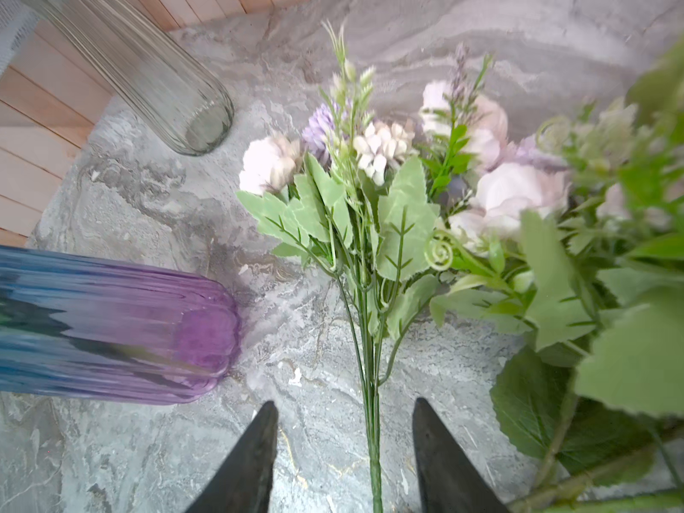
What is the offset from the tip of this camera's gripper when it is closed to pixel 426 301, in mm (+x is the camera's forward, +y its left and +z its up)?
(82, -45, 24)

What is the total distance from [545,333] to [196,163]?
426mm

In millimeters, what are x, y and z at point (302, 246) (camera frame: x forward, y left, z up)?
(207, 29, 7)

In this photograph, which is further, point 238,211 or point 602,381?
point 238,211

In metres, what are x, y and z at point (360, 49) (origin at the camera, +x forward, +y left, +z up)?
(0.344, -0.022, 0.234)

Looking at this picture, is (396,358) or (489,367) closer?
(489,367)

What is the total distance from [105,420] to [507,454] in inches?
15.44

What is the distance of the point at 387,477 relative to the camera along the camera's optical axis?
195 mm

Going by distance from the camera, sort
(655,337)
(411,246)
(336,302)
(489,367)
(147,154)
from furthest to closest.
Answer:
1. (147,154)
2. (336,302)
3. (489,367)
4. (411,246)
5. (655,337)

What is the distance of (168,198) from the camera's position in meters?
0.394

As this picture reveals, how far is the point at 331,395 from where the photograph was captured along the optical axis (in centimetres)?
22.7

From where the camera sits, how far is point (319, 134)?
0.683ft

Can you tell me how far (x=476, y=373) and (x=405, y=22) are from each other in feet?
1.168

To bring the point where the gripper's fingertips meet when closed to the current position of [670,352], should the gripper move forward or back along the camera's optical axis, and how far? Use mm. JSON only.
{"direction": "back", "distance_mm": 35}

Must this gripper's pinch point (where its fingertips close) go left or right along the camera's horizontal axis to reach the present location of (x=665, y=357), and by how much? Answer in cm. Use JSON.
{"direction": "right", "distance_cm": 6.2}

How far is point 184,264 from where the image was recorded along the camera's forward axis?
340mm

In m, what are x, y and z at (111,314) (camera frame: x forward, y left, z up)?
(0.187, 0.148, -0.035)

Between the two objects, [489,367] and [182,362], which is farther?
[182,362]

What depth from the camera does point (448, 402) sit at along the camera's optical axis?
0.195 m

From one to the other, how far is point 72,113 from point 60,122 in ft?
0.087

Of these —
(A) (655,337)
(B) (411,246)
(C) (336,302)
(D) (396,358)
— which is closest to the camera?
(A) (655,337)

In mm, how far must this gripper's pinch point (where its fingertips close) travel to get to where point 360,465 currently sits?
140

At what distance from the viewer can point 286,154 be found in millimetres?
199

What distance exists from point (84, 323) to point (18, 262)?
4.7 cm

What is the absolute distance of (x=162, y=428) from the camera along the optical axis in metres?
0.277

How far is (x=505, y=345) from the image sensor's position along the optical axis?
0.193 m

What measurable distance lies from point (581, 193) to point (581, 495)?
0.140 m
